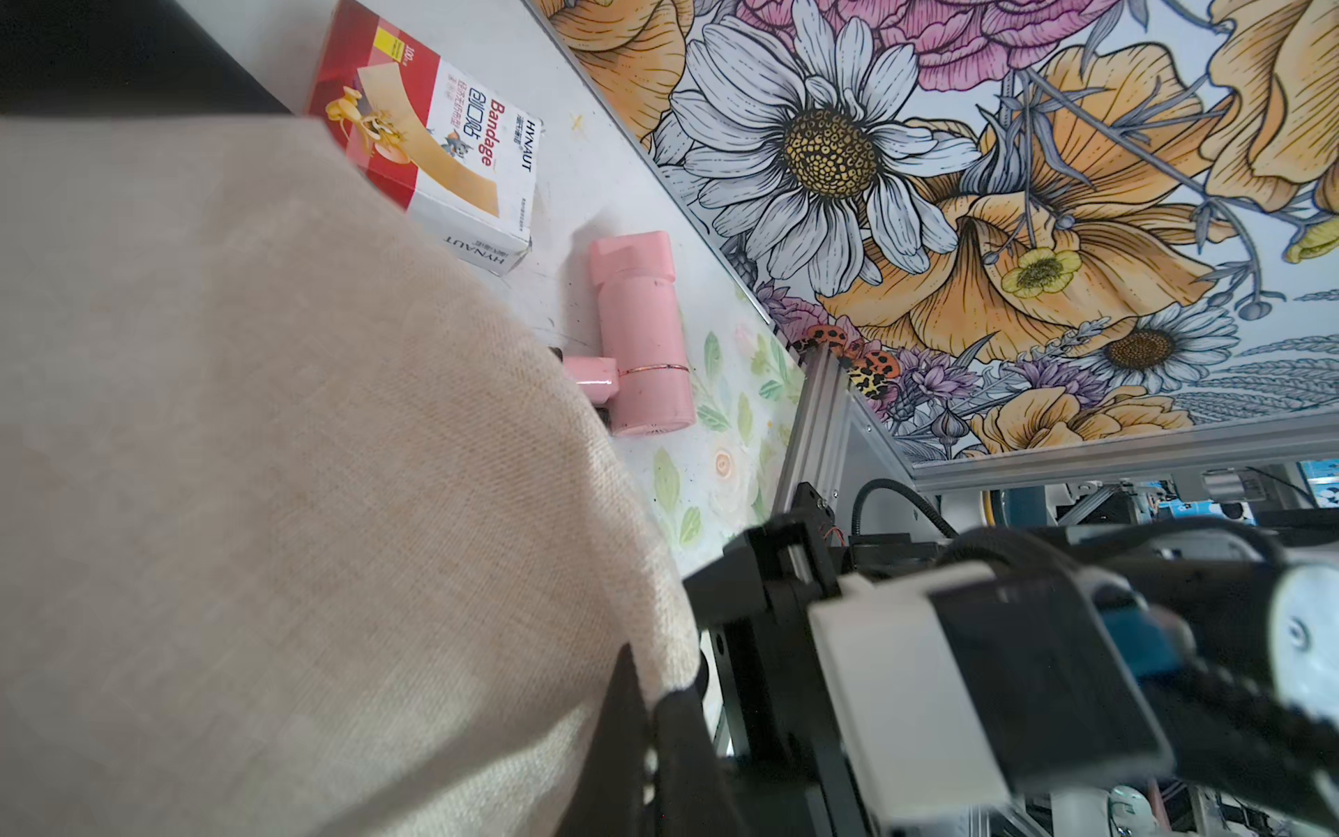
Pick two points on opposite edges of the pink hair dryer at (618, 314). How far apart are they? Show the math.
Real size ≈ 15.9 cm
Edges: (607, 238), (636, 434)
Size in the image = √((636 - 607)² + (434 - 238)²) = 198 px
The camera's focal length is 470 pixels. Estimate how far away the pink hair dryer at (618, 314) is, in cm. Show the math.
Depth = focal length × real size / size in the image = 470 × 15.9 / 198 = 37.7 cm
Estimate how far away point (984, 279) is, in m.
0.529
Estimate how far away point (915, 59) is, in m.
0.423
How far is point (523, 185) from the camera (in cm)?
33.3
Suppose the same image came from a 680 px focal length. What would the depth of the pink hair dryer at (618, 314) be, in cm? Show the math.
Depth = focal length × real size / size in the image = 680 × 15.9 / 198 = 54.6 cm
